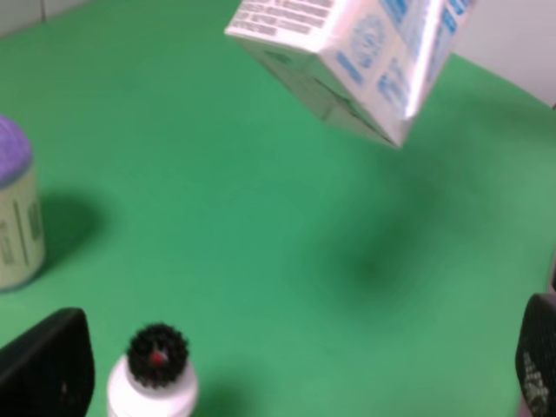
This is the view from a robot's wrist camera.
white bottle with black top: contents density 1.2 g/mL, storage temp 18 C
Query: What's the depth to the spot at (261, 282) in cm?
Result: The spot at (261, 282) sits about 41.5 cm away.
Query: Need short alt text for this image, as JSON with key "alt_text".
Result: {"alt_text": "Gripper camera view of a printed box, a lidded container and a small bottle over a green surface"}
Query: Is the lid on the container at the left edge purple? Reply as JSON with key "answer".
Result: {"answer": "yes"}
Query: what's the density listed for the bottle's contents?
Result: 1.2 g/mL
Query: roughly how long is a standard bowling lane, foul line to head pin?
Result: About 60 feet (18.3 m)
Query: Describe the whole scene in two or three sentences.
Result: A wrist or gripper camera looks down at a green surface, with dark fingertips at the lower left and right edges. A white box with blue and dark print is near the top, and a pale container with a purple lid is at the left edge. A white bottle with a ridged black top and a red centre is near the bottom.
Query: Depth of the black brush cap near (154, 374) from the viewer in cm?
Result: The camera is 21.4 cm from the black brush cap near (154, 374).
